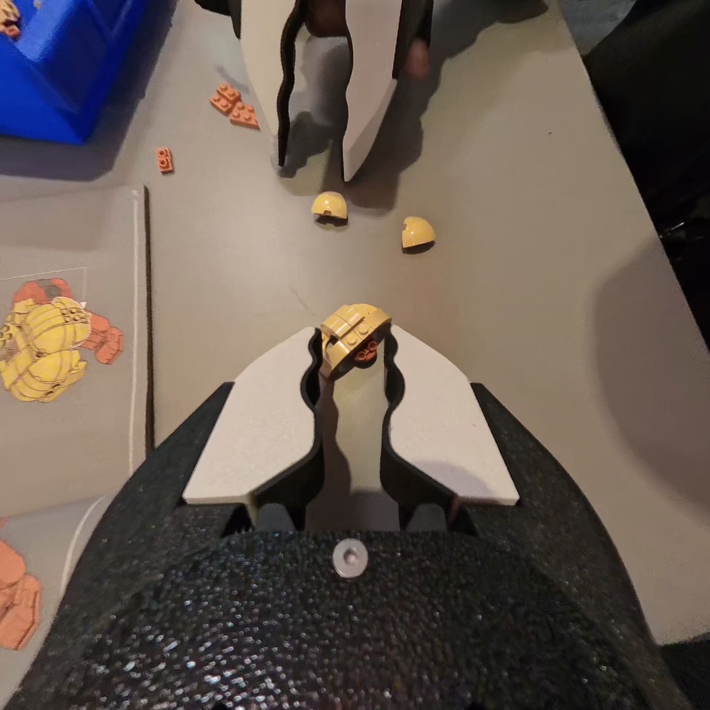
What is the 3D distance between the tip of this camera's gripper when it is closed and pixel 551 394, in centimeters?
11.4

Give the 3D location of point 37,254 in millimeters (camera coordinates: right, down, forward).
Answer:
(-183, -58, 172)

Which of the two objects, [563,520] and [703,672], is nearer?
[563,520]

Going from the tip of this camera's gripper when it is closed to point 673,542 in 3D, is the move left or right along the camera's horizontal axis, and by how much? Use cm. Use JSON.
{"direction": "right", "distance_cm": 15.4}

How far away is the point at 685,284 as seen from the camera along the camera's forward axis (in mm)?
185

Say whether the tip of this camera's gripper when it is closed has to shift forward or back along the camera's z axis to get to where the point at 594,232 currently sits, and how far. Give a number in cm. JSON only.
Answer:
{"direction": "forward", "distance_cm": 4.8}

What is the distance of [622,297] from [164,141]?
310 millimetres

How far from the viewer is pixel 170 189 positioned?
0.191 meters

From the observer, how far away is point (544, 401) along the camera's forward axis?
16.0cm

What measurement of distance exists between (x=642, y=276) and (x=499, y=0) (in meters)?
0.266

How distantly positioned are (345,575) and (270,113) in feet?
0.703

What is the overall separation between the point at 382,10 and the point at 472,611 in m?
0.220

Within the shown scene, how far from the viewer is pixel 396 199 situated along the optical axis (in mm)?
194

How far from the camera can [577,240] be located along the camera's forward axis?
0.189 metres

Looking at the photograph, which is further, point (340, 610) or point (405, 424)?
point (405, 424)

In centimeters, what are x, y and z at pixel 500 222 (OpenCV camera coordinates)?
(9.3, -8.5, 19.1)

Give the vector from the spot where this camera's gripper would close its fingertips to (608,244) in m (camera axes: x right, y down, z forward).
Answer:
(0.161, -0.059, 0.046)

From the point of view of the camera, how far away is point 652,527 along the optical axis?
14.5cm

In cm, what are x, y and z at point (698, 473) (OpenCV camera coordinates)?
(17.5, 6.1, 15.2)

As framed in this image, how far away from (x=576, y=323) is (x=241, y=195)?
0.219 metres

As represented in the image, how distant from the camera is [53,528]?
0.109 m

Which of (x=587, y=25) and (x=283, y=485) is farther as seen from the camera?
(x=587, y=25)

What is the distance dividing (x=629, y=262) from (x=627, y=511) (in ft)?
0.475

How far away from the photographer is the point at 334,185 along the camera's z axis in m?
0.196

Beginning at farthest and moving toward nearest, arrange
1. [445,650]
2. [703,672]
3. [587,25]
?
[587,25]
[703,672]
[445,650]

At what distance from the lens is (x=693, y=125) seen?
0.173 meters

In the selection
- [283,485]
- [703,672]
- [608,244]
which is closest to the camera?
[283,485]
